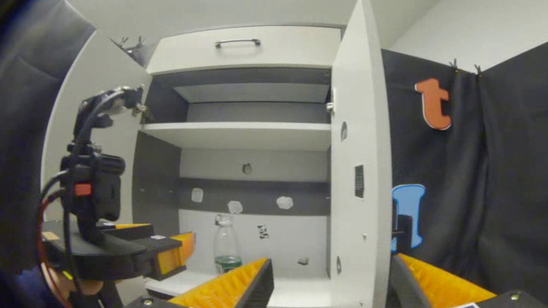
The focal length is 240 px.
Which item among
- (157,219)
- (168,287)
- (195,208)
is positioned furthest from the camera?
(195,208)

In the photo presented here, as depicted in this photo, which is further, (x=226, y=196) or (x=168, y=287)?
(x=226, y=196)

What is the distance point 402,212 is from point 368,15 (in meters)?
0.740

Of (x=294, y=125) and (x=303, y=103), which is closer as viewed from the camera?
(x=294, y=125)

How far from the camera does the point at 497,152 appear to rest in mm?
655

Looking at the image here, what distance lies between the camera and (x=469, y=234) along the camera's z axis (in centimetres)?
65.8

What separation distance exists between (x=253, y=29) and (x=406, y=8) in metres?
1.914

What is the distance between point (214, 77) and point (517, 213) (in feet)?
3.802

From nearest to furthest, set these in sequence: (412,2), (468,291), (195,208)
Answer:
(468,291)
(195,208)
(412,2)

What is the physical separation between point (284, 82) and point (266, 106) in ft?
0.628

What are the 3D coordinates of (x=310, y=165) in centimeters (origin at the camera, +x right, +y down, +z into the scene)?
(11.6, 4.4, 74.3)

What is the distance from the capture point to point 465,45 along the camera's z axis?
37.67 inches

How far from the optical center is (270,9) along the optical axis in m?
1.742

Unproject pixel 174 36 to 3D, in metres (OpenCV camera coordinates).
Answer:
(-0.305, -0.369, 0.544)

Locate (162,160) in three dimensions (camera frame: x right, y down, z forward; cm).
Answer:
(-32.7, 1.9, 62.5)

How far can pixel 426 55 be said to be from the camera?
1.433 metres

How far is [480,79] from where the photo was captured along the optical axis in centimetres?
79.7

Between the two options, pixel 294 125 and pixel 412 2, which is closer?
pixel 294 125

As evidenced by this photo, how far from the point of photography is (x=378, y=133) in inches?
7.79

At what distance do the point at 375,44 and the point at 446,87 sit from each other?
3.011 ft

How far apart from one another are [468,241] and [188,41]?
1.286 metres

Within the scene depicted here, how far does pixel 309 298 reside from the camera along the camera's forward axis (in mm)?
455

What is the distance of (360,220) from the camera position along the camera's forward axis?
0.234m
